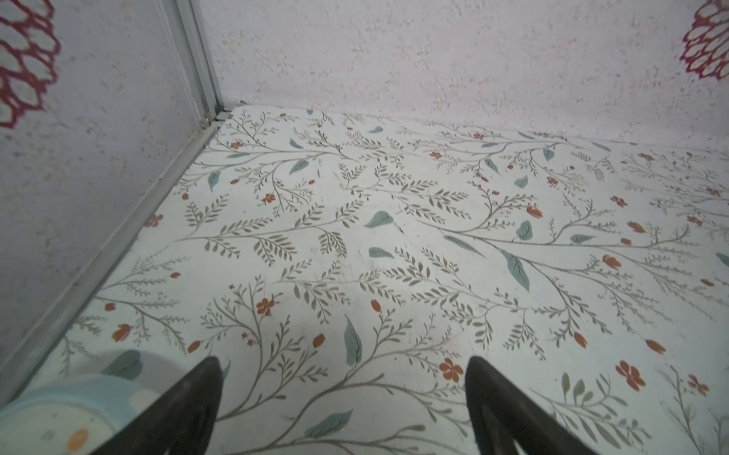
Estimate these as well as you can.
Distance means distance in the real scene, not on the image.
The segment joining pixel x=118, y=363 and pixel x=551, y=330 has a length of 29.9 cm.
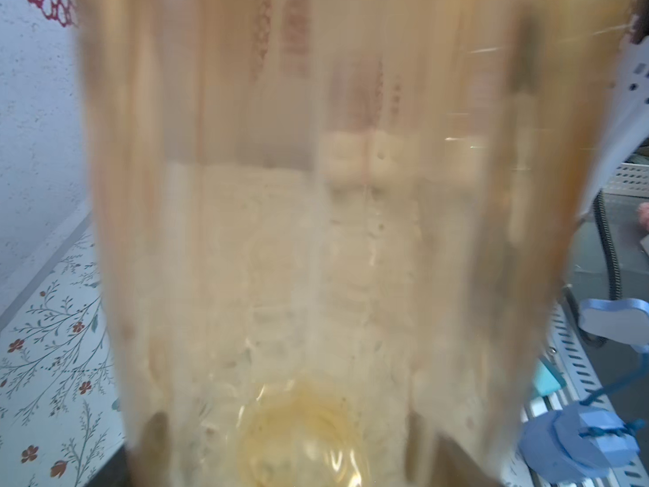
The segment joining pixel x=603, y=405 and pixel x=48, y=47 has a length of 90.9 cm.
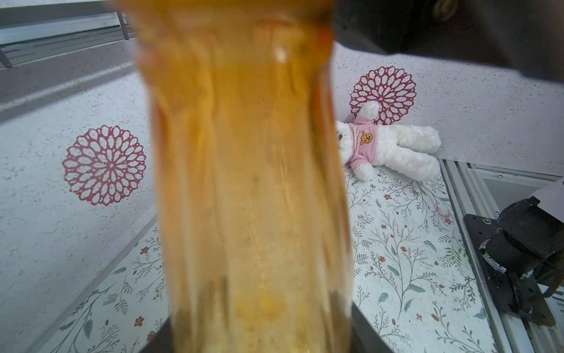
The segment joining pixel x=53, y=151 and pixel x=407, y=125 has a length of 83.2 cm.
